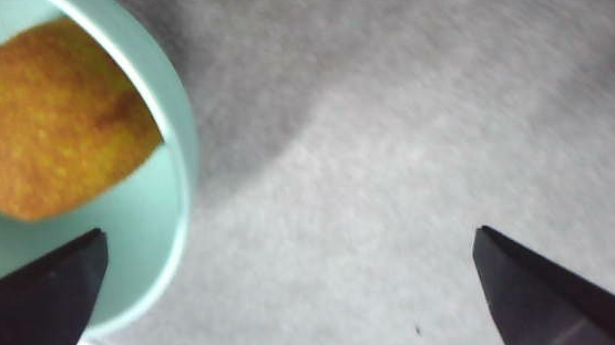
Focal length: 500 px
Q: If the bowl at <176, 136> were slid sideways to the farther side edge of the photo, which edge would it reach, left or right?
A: Right
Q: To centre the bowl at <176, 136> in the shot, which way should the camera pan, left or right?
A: Left
